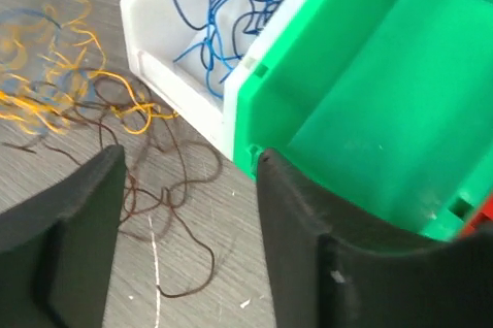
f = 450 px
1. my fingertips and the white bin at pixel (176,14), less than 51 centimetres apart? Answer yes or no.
yes
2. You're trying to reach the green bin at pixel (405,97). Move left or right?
right
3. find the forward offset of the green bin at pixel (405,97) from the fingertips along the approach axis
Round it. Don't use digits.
nine centimetres
